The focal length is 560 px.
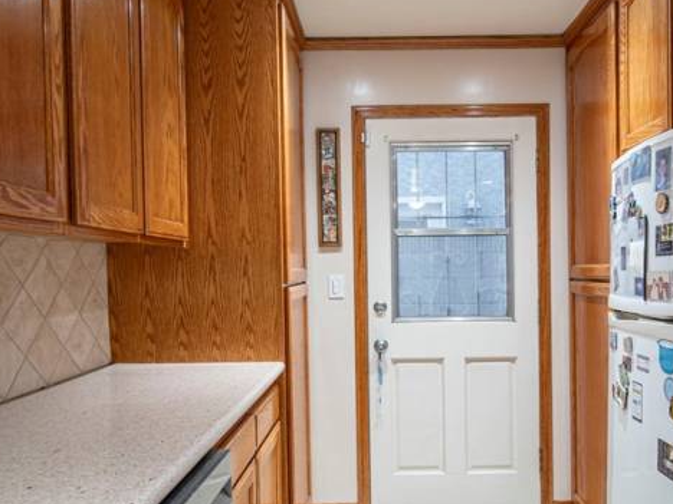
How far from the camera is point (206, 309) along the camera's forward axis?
6.73 feet

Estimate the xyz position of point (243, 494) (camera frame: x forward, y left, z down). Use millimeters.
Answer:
(1482, 240, 642)

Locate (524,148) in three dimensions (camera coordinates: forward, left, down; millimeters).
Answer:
(2561, -885, -484)

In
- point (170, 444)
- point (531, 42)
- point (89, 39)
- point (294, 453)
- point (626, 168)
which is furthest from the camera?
point (531, 42)

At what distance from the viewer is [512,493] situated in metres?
2.54

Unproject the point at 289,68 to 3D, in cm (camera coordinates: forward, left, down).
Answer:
(233, 18, -74)

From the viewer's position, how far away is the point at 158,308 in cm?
207

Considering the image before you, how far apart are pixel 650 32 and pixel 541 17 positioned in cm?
68

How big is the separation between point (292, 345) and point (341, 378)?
538mm

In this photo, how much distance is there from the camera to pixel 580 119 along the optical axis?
2404 millimetres

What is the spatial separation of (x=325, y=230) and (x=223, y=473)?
150 centimetres

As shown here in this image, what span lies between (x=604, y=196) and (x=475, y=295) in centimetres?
76

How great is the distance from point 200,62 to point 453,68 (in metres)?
1.17

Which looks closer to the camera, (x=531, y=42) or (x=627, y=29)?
(x=627, y=29)

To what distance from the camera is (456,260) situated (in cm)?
262

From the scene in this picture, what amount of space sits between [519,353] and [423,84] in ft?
4.42

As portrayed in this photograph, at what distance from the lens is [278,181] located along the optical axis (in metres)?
2.06

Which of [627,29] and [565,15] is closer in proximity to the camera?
[627,29]

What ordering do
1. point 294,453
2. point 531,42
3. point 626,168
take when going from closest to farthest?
point 626,168 → point 294,453 → point 531,42

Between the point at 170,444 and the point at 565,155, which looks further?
the point at 565,155

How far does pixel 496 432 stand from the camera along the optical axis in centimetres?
255

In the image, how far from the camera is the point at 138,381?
1.78 meters

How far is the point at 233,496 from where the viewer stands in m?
1.40
